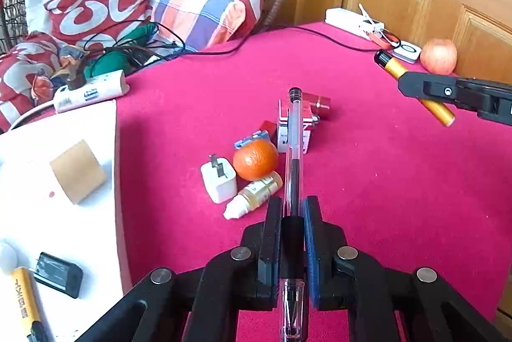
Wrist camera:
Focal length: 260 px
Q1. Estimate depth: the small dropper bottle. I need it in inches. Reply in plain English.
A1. Depth: 8.5 inches.

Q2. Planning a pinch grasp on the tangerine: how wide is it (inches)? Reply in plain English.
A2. I'd estimate 1.6 inches.

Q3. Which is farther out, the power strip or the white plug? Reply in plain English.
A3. The power strip, by depth.

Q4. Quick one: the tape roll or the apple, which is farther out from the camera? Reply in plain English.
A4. The apple, by depth.

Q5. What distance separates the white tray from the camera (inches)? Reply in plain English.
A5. Depth: 7.8 inches.

